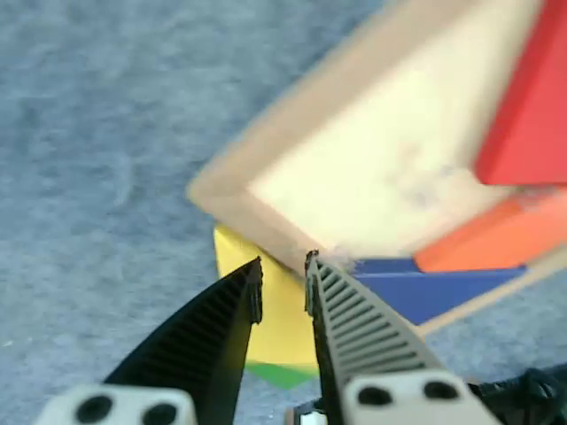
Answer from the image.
Q: From where this photo was taken, how far away is the spot at pixel 404,225? Give it in cm. Answer in a sentence.
A: The distance between the lens and the spot at pixel 404,225 is 13.6 cm.
Q: Camera-to-spot at pixel 370,337 range? Give it in cm. Answer in a sentence.
A: The spot at pixel 370,337 lies at roughly 9.0 cm from the camera.
Q: Does the spot at pixel 532,334 sit beyond the 11 cm mark from the camera?
A: Yes
Q: which one closer to camera, the spot at pixel 526,406 or the spot at pixel 468,333? Answer in a sentence.
A: Comparing the spot at pixel 526,406 and the spot at pixel 468,333, the smaller distance from the camera belongs to the spot at pixel 468,333.
Q: The spot at pixel 389,42 — depth? Give it in cm. Answer in a sentence.
A: The spot at pixel 389,42 sits 9.3 cm from the camera.
